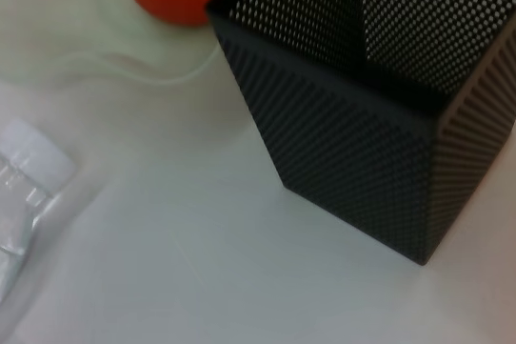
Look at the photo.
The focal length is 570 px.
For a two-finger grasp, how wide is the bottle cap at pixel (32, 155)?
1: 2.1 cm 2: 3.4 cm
1
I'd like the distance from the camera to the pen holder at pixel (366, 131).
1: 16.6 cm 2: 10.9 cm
1
